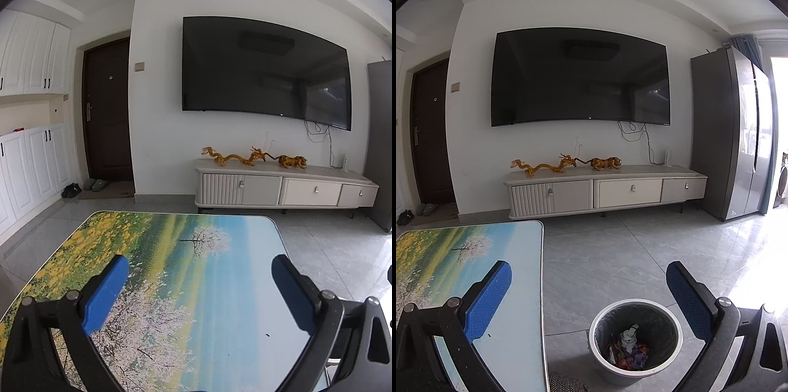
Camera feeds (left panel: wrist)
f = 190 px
Q1. what depth is the table near (173, 272) at
(Unit: centimeters) Reply in plain English.
A1. About 34.1 centimeters from the camera.

Q2. What's the camera's distance to the spot at (303, 224), in centimeters? Reply in plain English.
A2. I'd estimate 129.3 centimeters.

Q3. What's the spatial distance between the spot at (176, 160) and the table near (173, 272), in centimeters? Reply in plain English.
A3. About 128.6 centimeters apart.

Q4. Which is closer: the spot at (244, 268), the spot at (164, 95)? Reply in plain English.
A4. That's the spot at (244, 268).

Q5. Give the depth of the spot at (274, 316) relative to the camera. (Unit: centimeters) Reply in plain English.
A5. About 23.3 centimeters from the camera.

Q6. Camera distance of the spot at (176, 160), in centimeters? Reply in plain English.
A6. The spot at (176, 160) sits about 153.9 centimeters away.

Q7. Let me know the depth of the spot at (185, 358). (Unit: centimeters) Reply in plain English.
A7. Approximately 17.7 centimeters.

